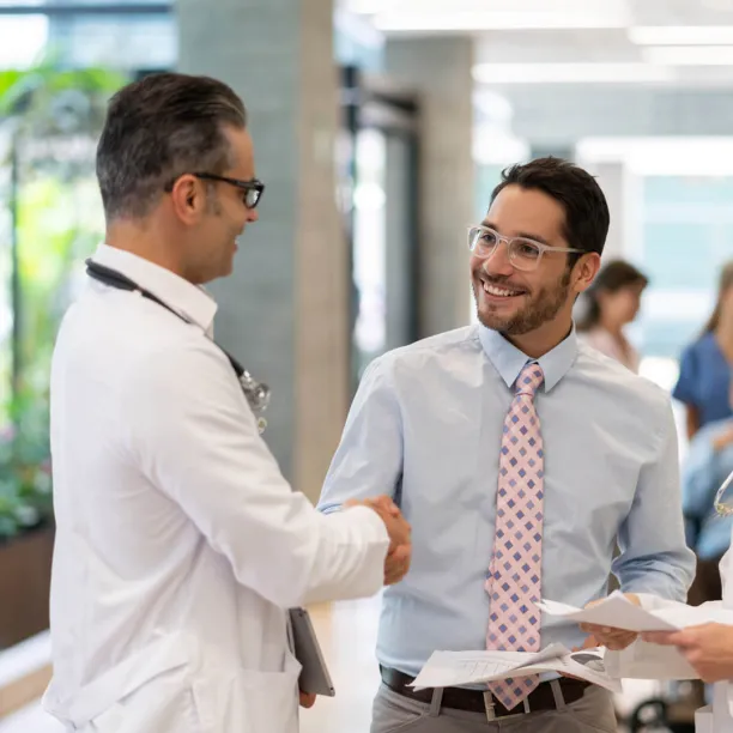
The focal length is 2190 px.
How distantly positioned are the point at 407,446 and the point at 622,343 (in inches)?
274

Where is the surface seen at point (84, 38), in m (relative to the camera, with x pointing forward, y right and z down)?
(12.26, -1.58, -1.83)

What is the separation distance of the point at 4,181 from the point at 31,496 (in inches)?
65.5

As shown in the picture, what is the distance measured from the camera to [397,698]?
381cm

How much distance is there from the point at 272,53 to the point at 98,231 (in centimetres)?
135

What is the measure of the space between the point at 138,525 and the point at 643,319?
28.4 meters

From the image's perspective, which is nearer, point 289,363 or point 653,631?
point 653,631

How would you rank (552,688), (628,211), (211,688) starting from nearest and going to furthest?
1. (211,688)
2. (552,688)
3. (628,211)

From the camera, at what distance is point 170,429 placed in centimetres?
289

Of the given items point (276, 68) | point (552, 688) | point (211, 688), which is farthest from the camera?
point (276, 68)

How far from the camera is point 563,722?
3745 mm

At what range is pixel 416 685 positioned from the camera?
134 inches

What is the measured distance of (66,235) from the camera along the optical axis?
1143cm

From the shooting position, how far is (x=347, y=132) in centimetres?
1568

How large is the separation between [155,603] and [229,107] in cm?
71

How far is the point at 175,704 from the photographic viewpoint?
2.97 metres

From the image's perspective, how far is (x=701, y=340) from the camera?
9.51m

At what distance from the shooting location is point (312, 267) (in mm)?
11653

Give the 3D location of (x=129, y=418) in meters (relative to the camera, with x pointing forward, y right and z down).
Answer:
(2.92, -0.31, 0.07)

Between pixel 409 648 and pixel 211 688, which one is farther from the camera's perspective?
pixel 409 648

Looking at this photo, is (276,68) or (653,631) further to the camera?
(276,68)

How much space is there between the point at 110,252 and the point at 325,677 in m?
0.76

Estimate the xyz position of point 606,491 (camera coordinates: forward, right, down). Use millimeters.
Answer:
(3802, 416, 217)
